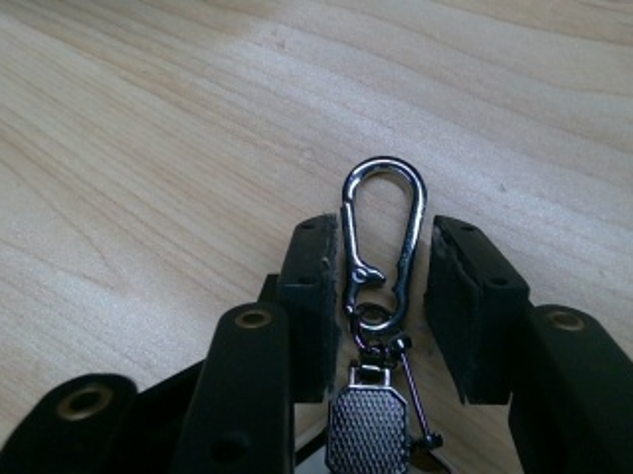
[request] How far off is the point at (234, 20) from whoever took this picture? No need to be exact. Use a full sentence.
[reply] The scene depth at the point at (234, 20) is 0.13 m.
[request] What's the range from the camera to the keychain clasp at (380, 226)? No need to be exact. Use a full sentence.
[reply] The keychain clasp at (380, 226) lies at roughly 0.11 m from the camera.
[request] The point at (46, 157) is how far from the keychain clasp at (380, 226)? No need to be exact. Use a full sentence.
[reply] A string stretched from the keychain clasp at (380, 226) to the point at (46, 157) would measure 0.10 m.
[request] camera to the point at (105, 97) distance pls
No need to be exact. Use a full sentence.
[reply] The range from the camera to the point at (105, 97) is 0.13 m.
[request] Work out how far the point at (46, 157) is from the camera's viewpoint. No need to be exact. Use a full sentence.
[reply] The point at (46, 157) lies at roughly 0.13 m from the camera.
